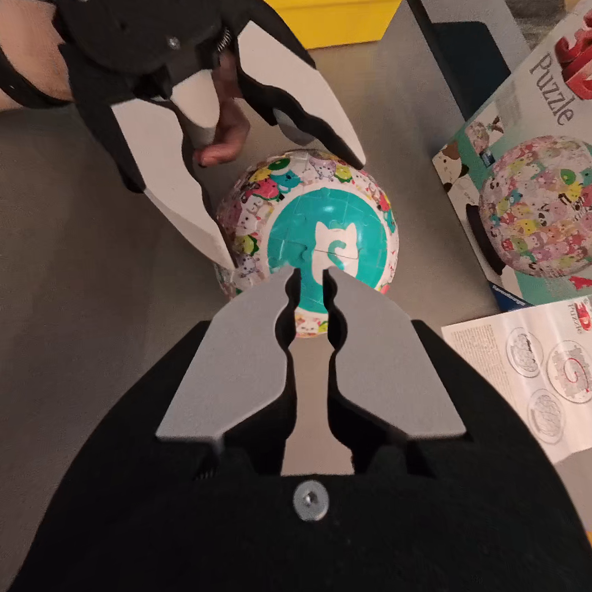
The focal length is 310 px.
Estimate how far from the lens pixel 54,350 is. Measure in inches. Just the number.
9.6

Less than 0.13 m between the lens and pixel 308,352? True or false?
False

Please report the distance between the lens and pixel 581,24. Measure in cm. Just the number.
18.6

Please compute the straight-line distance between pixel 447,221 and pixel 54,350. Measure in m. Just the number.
0.382

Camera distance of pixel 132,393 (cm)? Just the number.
7.7

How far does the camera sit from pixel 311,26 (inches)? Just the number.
12.4

